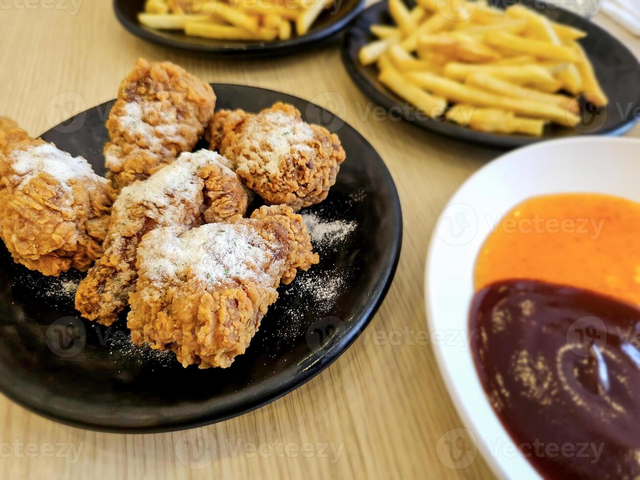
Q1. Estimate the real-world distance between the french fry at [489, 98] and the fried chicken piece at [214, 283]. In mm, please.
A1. About 197 mm.

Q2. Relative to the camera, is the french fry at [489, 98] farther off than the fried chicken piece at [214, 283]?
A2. Yes.

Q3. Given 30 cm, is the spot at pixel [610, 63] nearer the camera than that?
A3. No.

